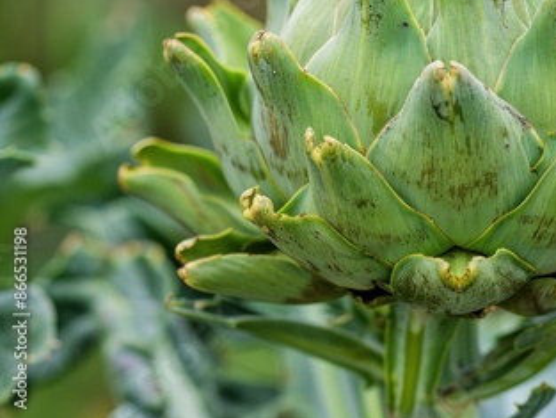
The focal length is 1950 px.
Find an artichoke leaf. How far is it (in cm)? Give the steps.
Position in the image: (293, 335)
Edge pixels: (167, 303), (381, 361)
Size in the image = √((381 - 167)² + (361 - 303)²) = 222 px
Actual size ≈ 4.5 cm
Depth = focal length × actual size / size in the image = 1950 × 4.5 / 222 = 39.5 cm
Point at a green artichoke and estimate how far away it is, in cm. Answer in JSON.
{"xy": [436, 121], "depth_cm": 35.4}
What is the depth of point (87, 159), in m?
0.510
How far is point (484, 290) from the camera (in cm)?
36.1
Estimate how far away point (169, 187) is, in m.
0.395
